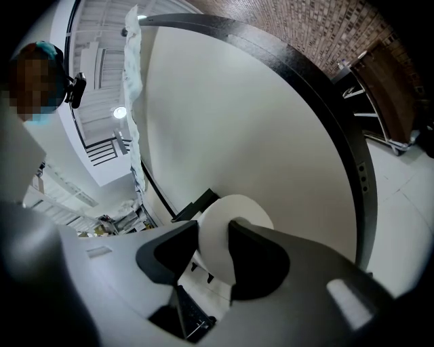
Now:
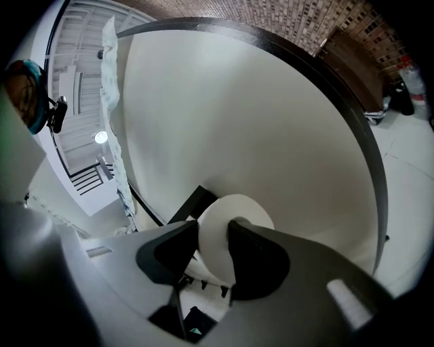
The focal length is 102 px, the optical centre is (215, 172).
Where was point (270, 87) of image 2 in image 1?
[289, 128]
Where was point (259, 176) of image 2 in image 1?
[260, 196]
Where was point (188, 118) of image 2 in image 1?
[208, 132]
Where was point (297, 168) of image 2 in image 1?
[293, 201]
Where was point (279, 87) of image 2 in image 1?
[298, 131]
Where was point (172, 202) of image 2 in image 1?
[182, 191]
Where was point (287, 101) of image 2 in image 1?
[301, 146]
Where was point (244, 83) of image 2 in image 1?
[266, 117]
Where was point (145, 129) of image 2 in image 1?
[166, 125]
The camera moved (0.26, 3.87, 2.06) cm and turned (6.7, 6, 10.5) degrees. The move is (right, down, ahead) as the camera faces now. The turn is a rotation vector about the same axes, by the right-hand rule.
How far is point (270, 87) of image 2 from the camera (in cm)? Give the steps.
In image 1: (289, 128)
Lens distortion: too large to triangulate
Estimated depth ≈ 7.7 cm
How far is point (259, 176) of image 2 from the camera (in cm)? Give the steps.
In image 1: (260, 196)
Lens distortion: small
Corrected for the turn = (260, 196) rotated by (-6.7, -6, -10.5) degrees = (254, 200)
Shift in y = 200 - 176 = 24 px
Pixels from centre = 200 - 172 = 28 px
Depth = (focal length × move down - pixels from centre × move ahead) / shift = (102 × 3.87 - 28 × 2.06) / 24 = (394.74 - 57.68) / 24 = 337.06 / 24 = 14.0 cm
